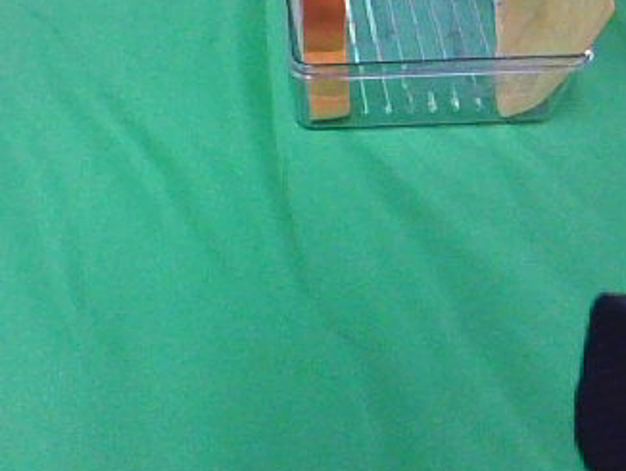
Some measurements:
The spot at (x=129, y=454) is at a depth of 36.6 centimeters.
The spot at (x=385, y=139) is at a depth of 45.6 centimeters.
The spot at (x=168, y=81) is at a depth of 46.7 centimeters.
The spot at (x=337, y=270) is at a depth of 41.5 centimeters.
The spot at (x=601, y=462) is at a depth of 12.6 centimeters.
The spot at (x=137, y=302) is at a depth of 39.9 centimeters.
